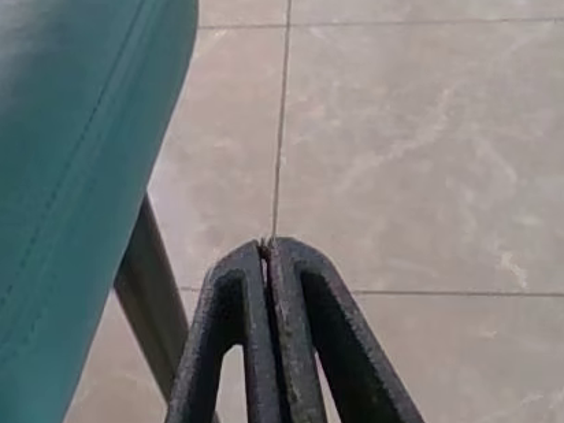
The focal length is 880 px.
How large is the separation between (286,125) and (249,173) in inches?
4.66

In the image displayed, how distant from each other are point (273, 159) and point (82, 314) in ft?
3.274

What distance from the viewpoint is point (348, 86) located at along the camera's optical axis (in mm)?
1381

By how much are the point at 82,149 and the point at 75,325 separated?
5.5 centimetres

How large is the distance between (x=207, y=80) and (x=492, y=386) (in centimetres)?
68.8

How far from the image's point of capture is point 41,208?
9.59 inches

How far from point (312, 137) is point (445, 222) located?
24.6 cm

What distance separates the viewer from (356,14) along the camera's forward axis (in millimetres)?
1535

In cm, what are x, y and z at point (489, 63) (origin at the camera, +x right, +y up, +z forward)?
(31.5, 22.4, 141.4)

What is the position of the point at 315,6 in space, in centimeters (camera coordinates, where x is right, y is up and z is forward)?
(5.5, 34.9, 156.1)

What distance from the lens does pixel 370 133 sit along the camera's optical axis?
1293mm

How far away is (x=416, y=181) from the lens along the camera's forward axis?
3.982ft

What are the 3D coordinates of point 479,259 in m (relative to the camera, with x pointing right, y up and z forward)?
(0.240, -0.060, 1.104)

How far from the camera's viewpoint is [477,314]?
1.040 m

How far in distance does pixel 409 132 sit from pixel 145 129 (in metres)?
0.988

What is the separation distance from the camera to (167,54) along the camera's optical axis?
372 mm

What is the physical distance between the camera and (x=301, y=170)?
1239 millimetres

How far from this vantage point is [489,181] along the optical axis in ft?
3.970

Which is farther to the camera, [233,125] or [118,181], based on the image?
[233,125]
